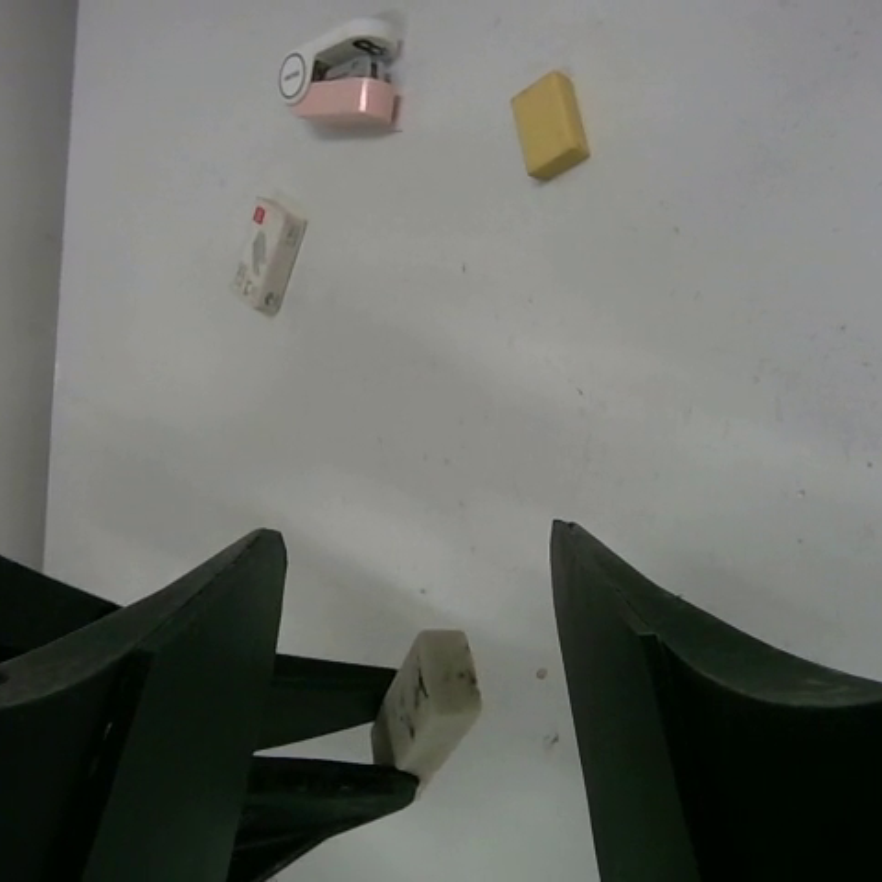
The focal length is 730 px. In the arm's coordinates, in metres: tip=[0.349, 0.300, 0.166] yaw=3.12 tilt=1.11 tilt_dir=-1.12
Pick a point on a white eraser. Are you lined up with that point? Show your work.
White eraser: pixel (429, 712)
Where the gripper would land if lowered straight down: (698, 513)
Offset right in the picture ≈ -0.005 m
Offset up in the picture ≈ -0.038 m
Picture right, in the arm's axes = (cos(yaw), sin(yaw)) = (cos(3.12), sin(3.12)) = (-1.000, 0.022)
Picture up, in the arm's axes = (-sin(yaw), cos(yaw)) = (-0.022, -1.000)
Move = offset right × picture right + offset up × picture up = -0.005 × (-1.000, 0.022) + (-0.038) × (-0.022, -1.000) = (0.006, 0.038) m
Target = tip + move = (0.349, 0.300) + (0.006, 0.038) = (0.355, 0.338) m
Length of the move = √(0.006² + 0.038²) = 0.038 m
Lined up (within 0.02 m)? 0.038 ≥ 0.02, so no
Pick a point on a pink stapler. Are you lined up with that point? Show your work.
Pink stapler: pixel (335, 81)
Where the gripper would land if lowered straight down: (698, 513)
Offset right in the picture ≈ -0.148 m
Offset up in the picture ≈ 0.196 m
Picture right, in the arm's axes = (cos(yaw), sin(yaw)) = (cos(3.12), sin(3.12)) = (-1.000, 0.022)
Picture up, in the arm's axes = (-sin(yaw), cos(yaw)) = (-0.022, -1.000)
Move = offset right × picture right + offset up × picture up = -0.148 × (-1.000, 0.022) + 0.196 × (-0.022, -1.000) = (0.144, -0.199) m
Target = tip + move = (0.349, 0.300) + (0.144, -0.199) = (0.493, 0.101) m
Length of the move = √(0.144² + (-0.199)²) = 0.246 m
Lined up (within 0.02 m)? 0.246 ≥ 0.02, so no
